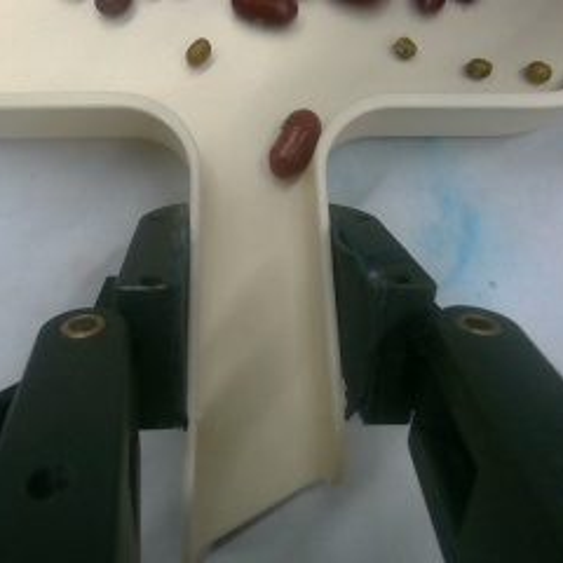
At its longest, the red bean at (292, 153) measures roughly 1.4 cm.
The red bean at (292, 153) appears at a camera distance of 10.1 cm.
